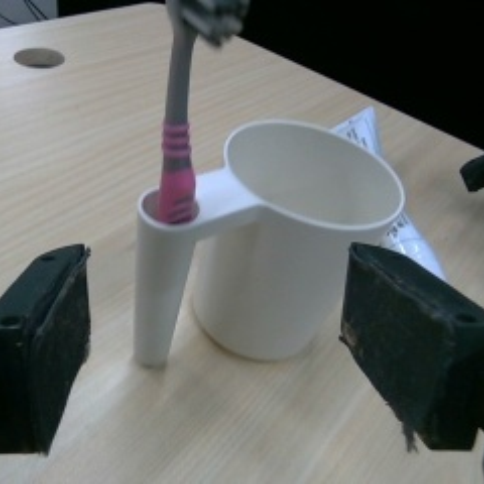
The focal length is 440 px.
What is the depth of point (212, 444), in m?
0.19
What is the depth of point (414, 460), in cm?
20.1
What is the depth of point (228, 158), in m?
0.19
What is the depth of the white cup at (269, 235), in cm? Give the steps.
Actual span ≈ 11.7 cm
Opposite edges: (269, 119), (269, 359)
Apparent span = 359 - 119 = 240 px
Distance from the camera = focal length * actual span / apparent span = 440 * 11.7 / 240 = 21.4 cm
